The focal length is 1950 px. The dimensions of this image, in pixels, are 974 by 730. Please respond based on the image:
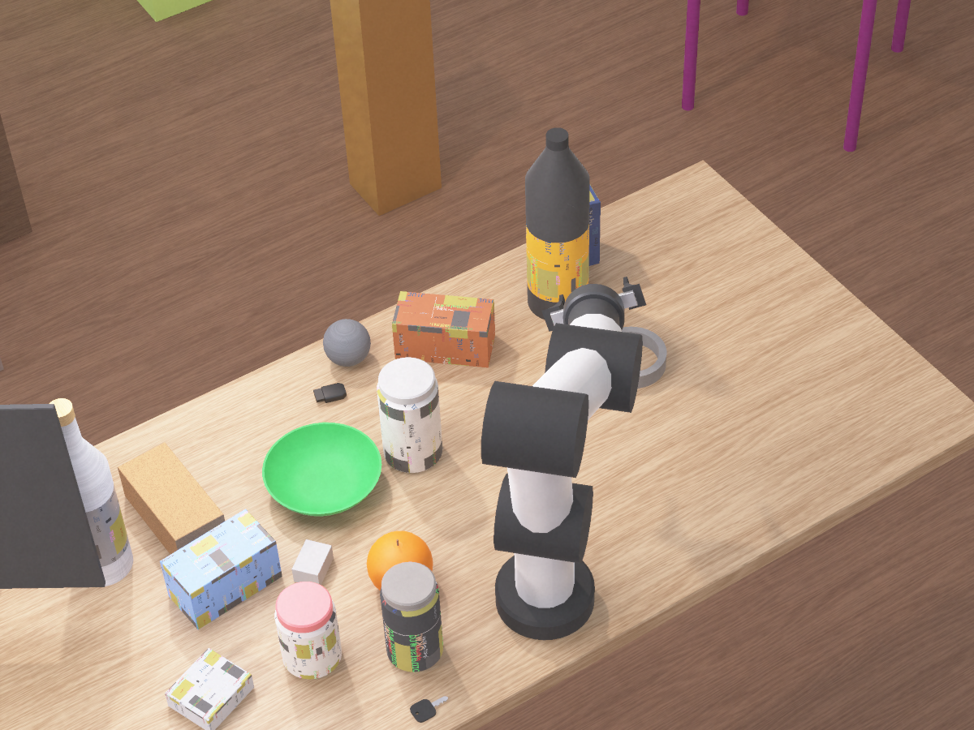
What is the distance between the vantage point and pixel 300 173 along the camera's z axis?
431.5 centimetres

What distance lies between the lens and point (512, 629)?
2.416 m

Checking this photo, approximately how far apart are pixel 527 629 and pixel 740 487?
369 mm

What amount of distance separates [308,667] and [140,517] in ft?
1.173

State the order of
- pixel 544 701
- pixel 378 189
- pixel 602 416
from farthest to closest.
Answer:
pixel 378 189 → pixel 544 701 → pixel 602 416

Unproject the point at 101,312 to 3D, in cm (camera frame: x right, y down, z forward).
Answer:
(-79.7, -10.8, 403.6)

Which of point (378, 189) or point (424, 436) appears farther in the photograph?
point (378, 189)

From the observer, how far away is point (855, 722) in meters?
3.311

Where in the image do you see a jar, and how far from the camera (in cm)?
(308, 630), 230.7 cm

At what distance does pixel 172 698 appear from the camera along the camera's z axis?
2337mm

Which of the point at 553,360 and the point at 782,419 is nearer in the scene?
the point at 553,360

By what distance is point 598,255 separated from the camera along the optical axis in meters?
2.852

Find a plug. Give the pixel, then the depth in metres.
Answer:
(330, 392), 2.689 metres

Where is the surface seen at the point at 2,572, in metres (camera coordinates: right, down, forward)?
(-0.589, 0.252, 2.373)

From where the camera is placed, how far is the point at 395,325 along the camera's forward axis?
2.693 meters

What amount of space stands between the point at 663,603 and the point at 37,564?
30.40 inches

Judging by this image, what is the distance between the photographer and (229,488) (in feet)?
8.505

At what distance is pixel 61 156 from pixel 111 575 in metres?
2.095

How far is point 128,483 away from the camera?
2.533 metres
